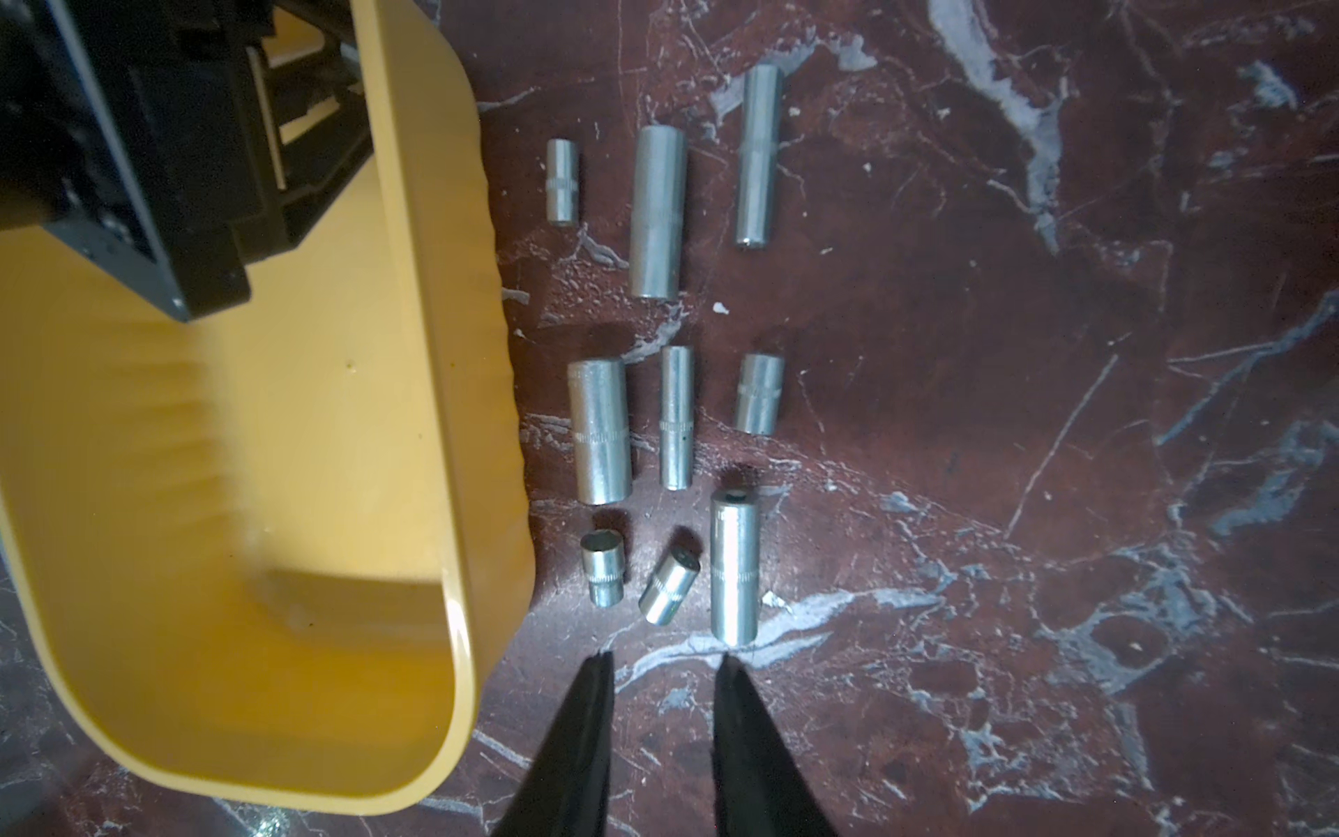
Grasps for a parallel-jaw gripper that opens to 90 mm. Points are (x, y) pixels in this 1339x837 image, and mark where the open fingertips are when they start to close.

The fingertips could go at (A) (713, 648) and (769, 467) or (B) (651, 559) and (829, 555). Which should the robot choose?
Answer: A

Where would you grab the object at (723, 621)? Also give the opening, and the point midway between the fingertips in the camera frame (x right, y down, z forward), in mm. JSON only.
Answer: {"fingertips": [[727, 666], [746, 444]], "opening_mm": 81, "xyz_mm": [29, 51, 172]}

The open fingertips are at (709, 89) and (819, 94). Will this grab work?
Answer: Yes

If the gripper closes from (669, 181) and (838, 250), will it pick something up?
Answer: No

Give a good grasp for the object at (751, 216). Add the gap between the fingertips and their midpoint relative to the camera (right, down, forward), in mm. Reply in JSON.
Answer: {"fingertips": [[752, 287], [768, 35]], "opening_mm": 71, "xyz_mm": [33, -74, 152]}

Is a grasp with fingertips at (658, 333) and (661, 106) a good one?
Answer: Yes

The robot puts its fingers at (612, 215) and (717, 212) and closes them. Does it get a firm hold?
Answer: Yes

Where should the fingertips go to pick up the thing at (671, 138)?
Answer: [[607, 220], [719, 227]]

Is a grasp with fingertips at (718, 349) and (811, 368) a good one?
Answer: Yes

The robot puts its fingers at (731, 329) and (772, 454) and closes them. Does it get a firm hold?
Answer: Yes

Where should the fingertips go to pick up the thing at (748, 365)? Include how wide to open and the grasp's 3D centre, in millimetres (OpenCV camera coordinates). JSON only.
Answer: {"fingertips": [[746, 453], [776, 329]], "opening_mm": 41, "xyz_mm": [35, -6, 162]}

